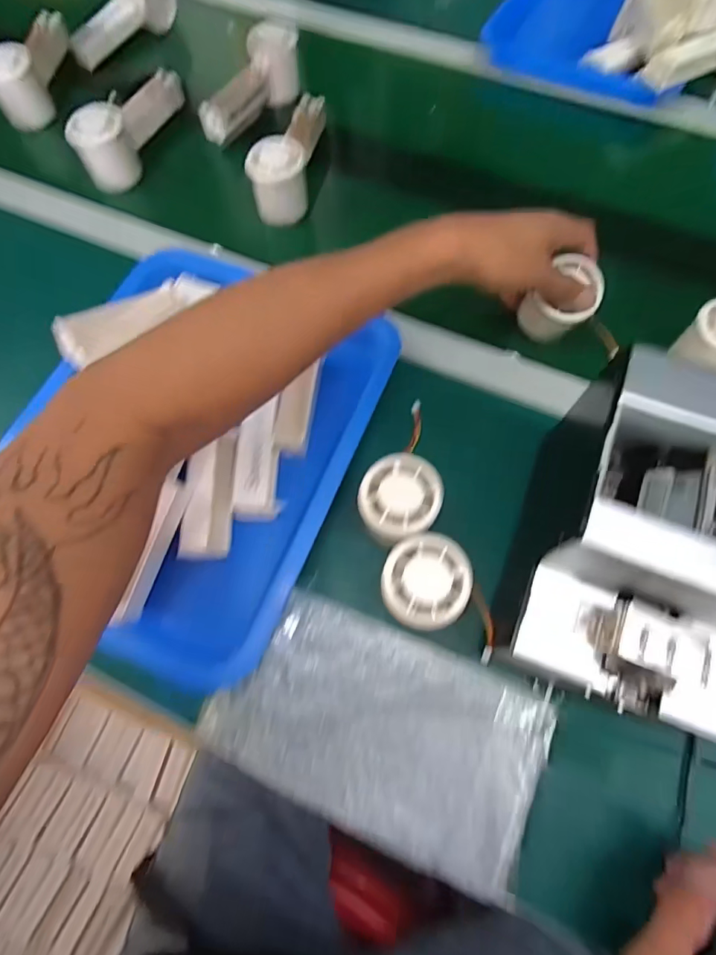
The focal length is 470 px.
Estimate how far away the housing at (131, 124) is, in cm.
53.1
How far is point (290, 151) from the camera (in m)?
0.483
